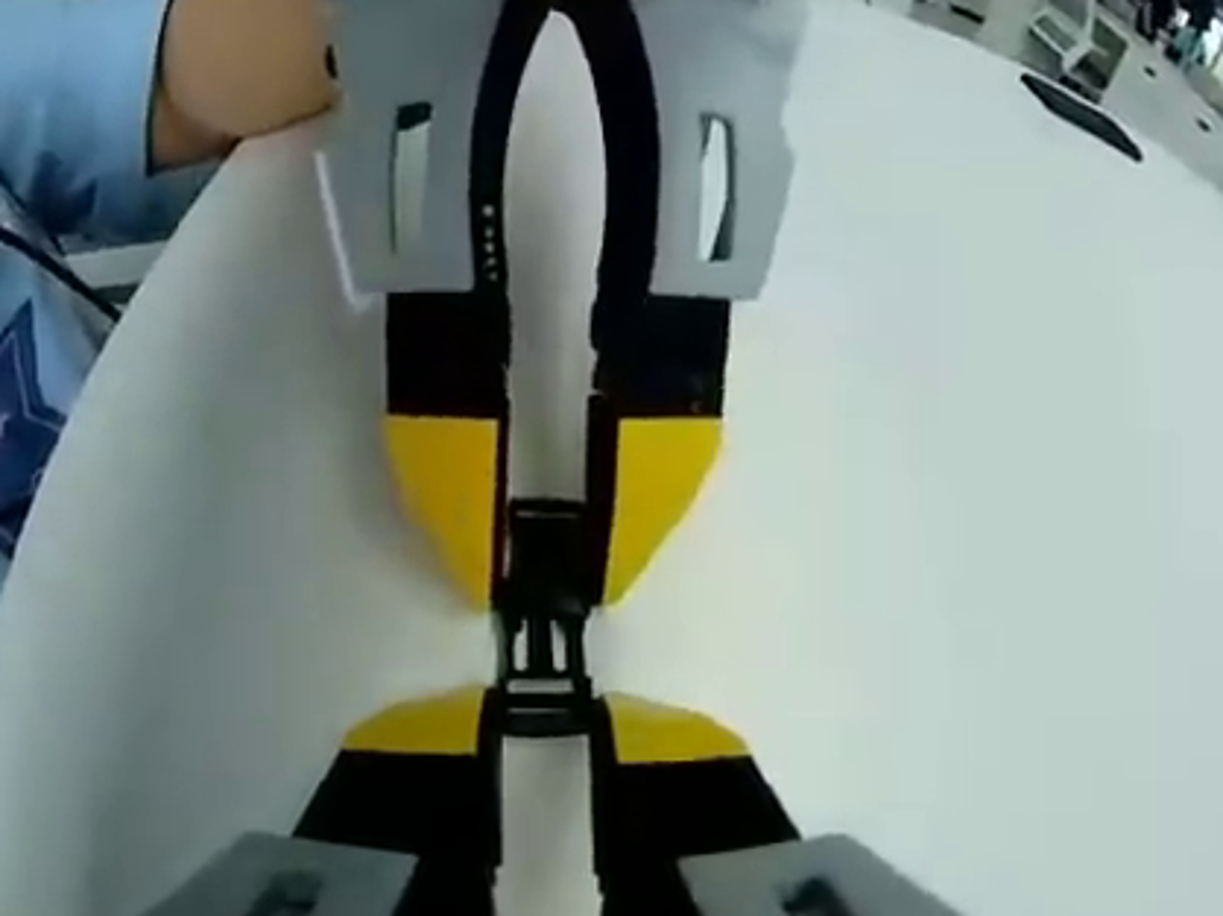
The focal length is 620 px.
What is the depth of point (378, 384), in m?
0.167
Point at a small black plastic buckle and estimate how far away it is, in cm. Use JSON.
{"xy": [542, 607], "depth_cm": 12.7}
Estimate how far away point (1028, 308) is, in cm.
20.2
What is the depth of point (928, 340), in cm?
18.7
